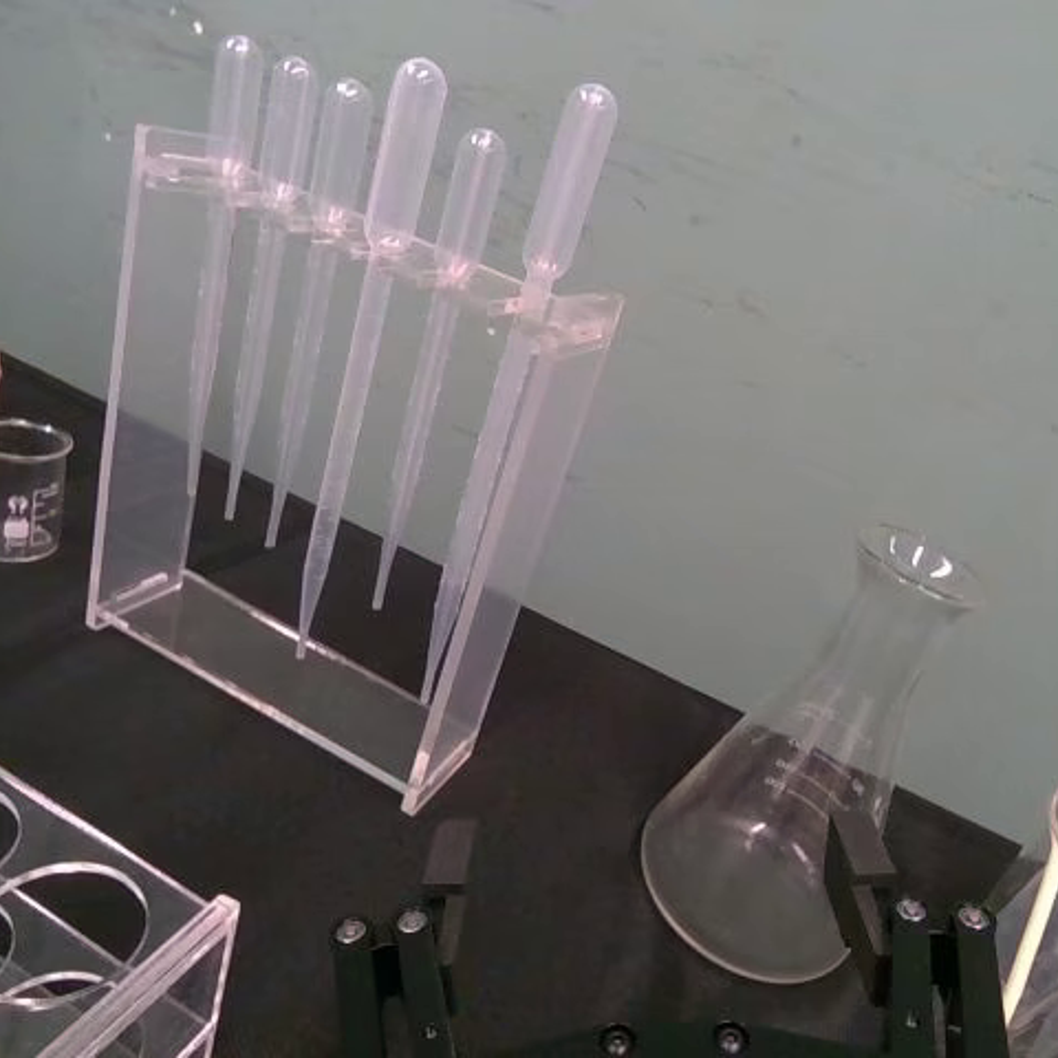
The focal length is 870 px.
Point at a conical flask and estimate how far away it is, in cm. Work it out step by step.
Pixel: (737, 836)
Edges: (718, 961), (881, 528)
Span in the image = sqrt((881 - 718)^2 + (961 - 528)^2) = 463 px
True span ≈ 15.4 cm
Depth = focal length * true span / span in the image = 870 * 15.4 / 463 = 28.9 cm
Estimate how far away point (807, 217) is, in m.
0.593
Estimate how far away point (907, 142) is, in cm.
55.8
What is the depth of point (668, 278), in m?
0.641
